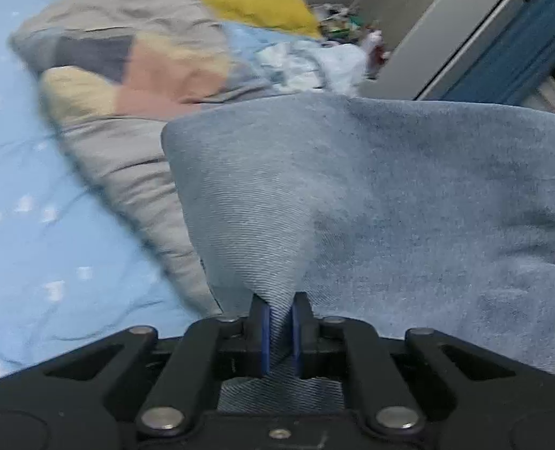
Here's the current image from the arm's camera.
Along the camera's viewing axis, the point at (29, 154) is 57.0 centimetres out.
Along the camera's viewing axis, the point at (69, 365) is 7.9 centimetres out.
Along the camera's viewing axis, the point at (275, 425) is 6.2 centimetres out.
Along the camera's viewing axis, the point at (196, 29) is 78.7 centimetres out.
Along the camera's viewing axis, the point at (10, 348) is 40.8 centimetres out.
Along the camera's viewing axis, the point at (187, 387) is 7.1 centimetres out.
